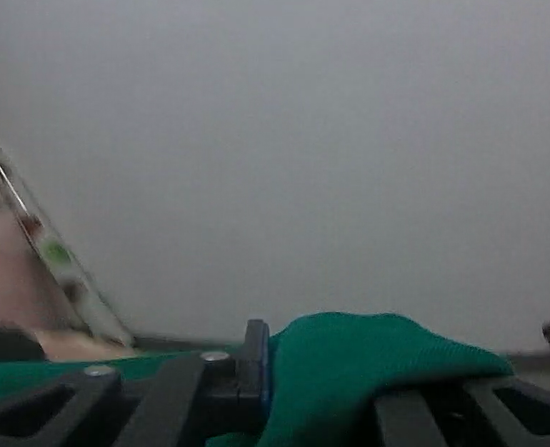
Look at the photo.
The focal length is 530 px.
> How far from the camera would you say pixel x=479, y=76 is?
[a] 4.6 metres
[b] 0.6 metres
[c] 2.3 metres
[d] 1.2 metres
[d]
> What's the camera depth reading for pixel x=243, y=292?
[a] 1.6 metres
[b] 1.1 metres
[a]
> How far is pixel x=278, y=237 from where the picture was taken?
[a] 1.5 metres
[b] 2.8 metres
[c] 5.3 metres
[a]
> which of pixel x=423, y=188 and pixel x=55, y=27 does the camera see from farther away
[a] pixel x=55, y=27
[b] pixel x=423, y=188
[a]
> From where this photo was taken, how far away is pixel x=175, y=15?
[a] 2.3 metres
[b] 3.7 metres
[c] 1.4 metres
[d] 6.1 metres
[c]
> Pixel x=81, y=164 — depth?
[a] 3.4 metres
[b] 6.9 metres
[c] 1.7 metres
[c]
